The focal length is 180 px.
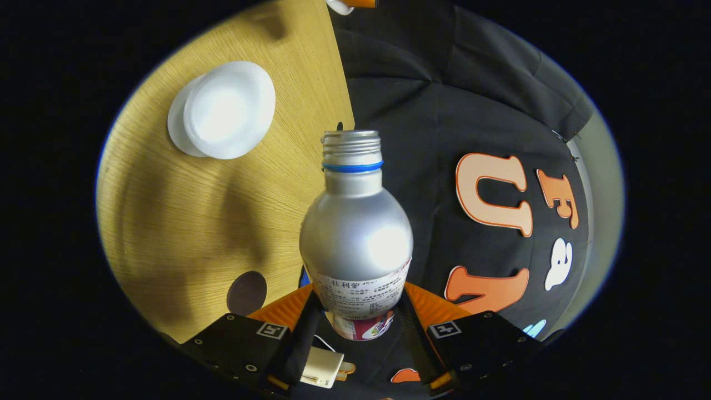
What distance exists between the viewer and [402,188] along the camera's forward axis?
1.596 ft

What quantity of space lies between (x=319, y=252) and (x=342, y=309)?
48 millimetres

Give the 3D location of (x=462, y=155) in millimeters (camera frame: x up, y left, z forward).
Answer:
(171, -324, 462)

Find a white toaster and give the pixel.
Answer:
(322, 367)

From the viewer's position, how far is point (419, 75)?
1.390ft

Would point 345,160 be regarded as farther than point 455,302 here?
No

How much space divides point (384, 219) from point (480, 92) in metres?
0.770

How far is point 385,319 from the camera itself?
0.330 ft

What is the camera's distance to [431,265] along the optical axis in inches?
15.33

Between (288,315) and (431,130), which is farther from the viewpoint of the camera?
(431,130)

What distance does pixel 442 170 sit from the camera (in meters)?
0.463

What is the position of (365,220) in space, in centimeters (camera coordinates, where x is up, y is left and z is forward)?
(-0.7, -0.3, 7.0)

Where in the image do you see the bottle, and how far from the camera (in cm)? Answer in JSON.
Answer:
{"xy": [355, 234], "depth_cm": 6.8}

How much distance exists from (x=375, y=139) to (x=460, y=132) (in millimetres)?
573

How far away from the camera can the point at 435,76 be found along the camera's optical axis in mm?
432

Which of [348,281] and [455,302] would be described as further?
[455,302]

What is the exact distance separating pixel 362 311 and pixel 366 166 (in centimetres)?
8.7

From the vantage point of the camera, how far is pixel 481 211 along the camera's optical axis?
398 millimetres

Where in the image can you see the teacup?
(228, 111)

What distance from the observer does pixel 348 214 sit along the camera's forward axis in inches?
2.77

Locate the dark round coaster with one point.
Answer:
[246, 293]
